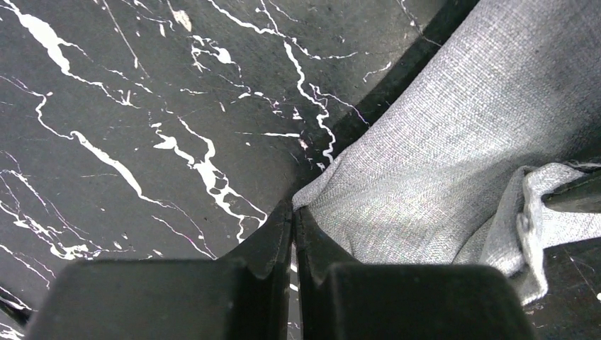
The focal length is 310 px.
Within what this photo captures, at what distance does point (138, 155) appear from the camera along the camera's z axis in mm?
168

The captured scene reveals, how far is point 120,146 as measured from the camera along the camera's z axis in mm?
166

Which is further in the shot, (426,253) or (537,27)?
(426,253)

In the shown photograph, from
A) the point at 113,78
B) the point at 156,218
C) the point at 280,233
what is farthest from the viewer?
the point at 156,218

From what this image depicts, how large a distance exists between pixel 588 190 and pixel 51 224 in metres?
0.29

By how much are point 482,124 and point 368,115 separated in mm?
46

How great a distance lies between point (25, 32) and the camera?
0.14 metres

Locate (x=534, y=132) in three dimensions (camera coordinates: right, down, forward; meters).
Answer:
(0.098, -0.016, 0.124)

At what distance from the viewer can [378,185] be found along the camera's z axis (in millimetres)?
144

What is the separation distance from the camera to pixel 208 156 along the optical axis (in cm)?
16.2

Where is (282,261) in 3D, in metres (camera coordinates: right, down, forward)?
(-0.004, 0.026, 0.090)

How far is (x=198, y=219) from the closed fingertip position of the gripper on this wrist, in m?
0.07

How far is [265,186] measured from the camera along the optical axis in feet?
0.55

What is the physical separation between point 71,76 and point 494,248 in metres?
0.21

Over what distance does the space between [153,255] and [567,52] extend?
239 millimetres

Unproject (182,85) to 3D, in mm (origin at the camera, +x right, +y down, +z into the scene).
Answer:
(-53, -42, 145)

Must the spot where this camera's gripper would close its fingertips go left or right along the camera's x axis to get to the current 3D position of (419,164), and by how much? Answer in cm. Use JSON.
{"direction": "right", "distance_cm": 5.7}

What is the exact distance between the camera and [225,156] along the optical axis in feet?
0.53

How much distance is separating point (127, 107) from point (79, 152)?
46 millimetres

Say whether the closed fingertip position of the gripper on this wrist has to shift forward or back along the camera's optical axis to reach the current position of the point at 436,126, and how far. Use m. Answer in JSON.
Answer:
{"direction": "back", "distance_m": 0.024}

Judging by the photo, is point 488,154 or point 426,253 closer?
point 488,154

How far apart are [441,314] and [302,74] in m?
0.12

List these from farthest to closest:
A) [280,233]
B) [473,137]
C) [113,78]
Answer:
[113,78]
[473,137]
[280,233]

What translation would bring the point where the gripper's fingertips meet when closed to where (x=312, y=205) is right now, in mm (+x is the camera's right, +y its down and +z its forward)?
(11, -1, 3)

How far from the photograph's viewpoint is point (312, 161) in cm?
15.7

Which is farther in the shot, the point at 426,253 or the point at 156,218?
the point at 156,218

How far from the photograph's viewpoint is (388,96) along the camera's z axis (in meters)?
0.14
